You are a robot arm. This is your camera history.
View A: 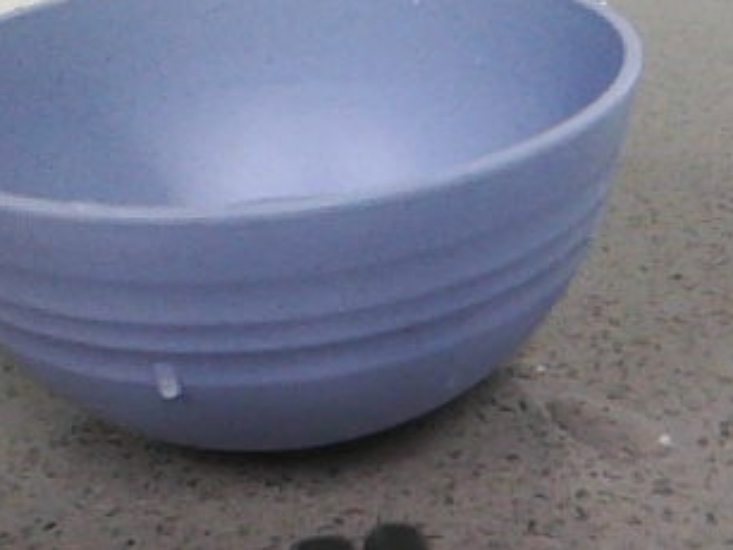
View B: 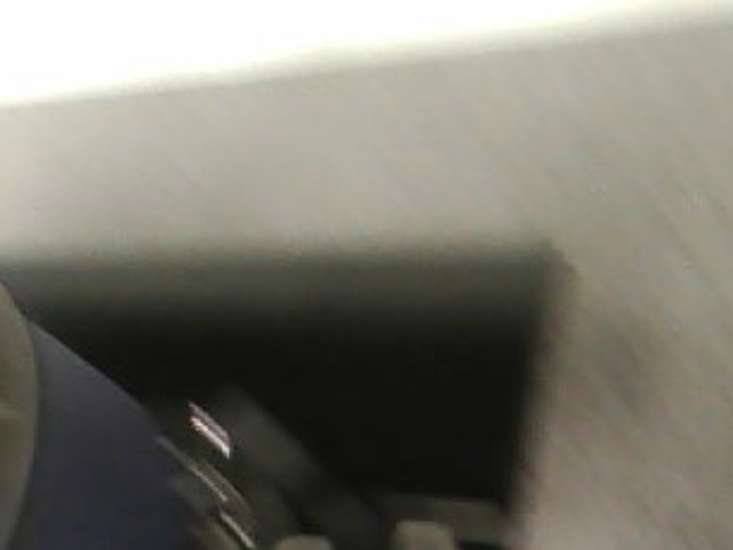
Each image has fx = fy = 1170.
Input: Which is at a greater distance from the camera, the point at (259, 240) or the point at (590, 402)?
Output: the point at (259, 240)
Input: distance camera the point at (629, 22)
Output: 18.7 inches
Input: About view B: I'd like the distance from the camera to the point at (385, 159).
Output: 20.1 inches
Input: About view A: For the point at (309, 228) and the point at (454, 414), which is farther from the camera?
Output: the point at (454, 414)
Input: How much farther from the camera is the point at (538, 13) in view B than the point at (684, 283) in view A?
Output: 7.6 inches
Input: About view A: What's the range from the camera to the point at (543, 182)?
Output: 7.4 inches
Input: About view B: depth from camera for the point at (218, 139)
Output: 22.4 inches
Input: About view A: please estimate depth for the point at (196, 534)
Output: 8.7 inches
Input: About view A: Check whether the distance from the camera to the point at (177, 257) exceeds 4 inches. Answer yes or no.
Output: yes
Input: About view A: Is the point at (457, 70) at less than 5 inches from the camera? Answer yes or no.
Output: no
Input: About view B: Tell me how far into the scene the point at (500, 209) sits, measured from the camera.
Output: 18.4 inches
